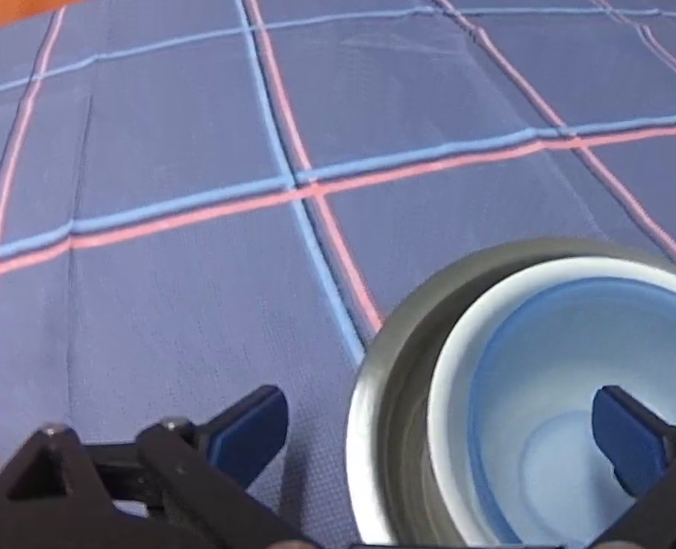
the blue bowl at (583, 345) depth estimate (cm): 15
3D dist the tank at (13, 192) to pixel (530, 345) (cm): Not in the image
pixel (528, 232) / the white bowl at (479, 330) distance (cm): 11
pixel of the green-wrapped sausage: Not in this picture
